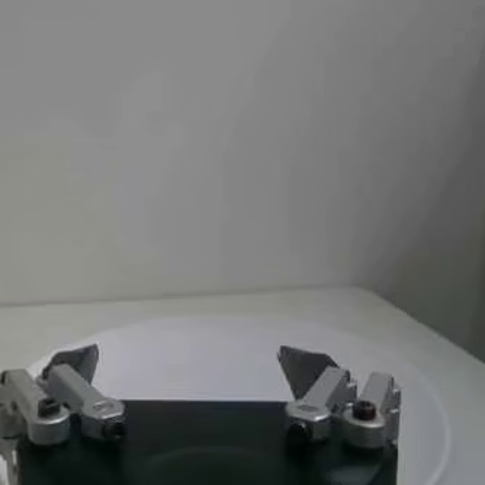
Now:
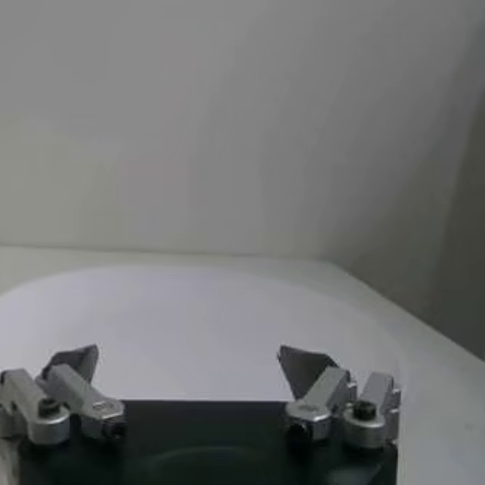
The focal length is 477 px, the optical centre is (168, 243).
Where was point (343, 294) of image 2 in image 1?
[379, 326]
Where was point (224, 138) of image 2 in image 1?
[239, 177]
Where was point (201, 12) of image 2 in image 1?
[202, 57]
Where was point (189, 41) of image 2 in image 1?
[194, 87]
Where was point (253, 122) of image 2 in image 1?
[267, 158]
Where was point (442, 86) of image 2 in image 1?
[459, 97]
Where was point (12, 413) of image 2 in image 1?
on the gripper
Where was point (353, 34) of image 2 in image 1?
[359, 57]
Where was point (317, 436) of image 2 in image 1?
on the gripper
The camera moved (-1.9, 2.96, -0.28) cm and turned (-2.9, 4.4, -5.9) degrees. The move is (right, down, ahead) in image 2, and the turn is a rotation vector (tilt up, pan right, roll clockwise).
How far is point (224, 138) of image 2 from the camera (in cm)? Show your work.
In image 1: (239, 177)
Lens distortion: small
Corrected for the turn = (239, 177) rotated by (2.9, -4.4, 5.9) degrees = (210, 159)
Parallax in y = 159 − 138 = 21 px
Pixels from centre = 159 − 243 = -84 px
Depth = (focal length × move down − pixels from centre × move ahead) / parallax = (477 × 2.96 − (-84) × (-0.28)) / 21 = (1411.92 − 23.52) / 21 = 1388.4 / 21 = 66.1 cm
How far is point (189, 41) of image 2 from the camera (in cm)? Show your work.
In image 1: (194, 87)
Lens distortion: small
Corrected for the turn = (194, 87) rotated by (2.9, -4.4, 5.9) degrees = (175, 62)
Parallax in y = 62 − 41 = 21 px
Pixels from centre = 62 − 243 = -181 px
Depth = (focal length × move down − pixels from centre × move ahead) / parallax = (477 × 2.96 − (-181) × (-0.28)) / 21 = (1411.92 − 50.68) / 21 = 1361.24 / 21 = 64.8 cm
